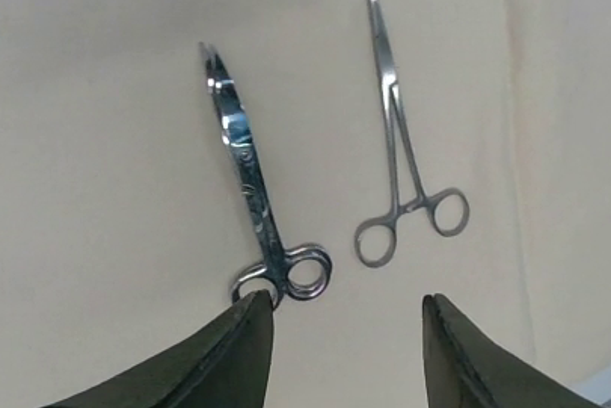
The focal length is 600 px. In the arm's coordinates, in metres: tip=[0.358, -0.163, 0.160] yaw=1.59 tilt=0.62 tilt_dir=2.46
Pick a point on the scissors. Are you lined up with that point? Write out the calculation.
Scissors: at (394, 117)
Going straight down, the gripper lands at: (232, 157)
Gap right in the picture ≈ 0.082 m
Gap up in the picture ≈ 0.009 m
Picture right, in the arm's axes = (cos(yaw), sin(yaw)) = (cos(1.59), sin(1.59)) = (-0.019, 1.000)
Picture up, in the arm's axes = (-sin(yaw), cos(yaw)) = (-1.000, -0.019)
Move = gap right × picture right + gap up × picture up = 0.082 × (-0.019, 1.000) + 0.009 × (-1.000, -0.019) = (-0.011, 0.082) m
New position = tip + move = (0.358, -0.163) + (-0.011, 0.082) = (0.347, -0.081) m
Length of the move = √((-0.011)² + 0.082²) = 0.083 m
Lined up (within 0.02 m)? 0.083 ≥ 0.02, so no
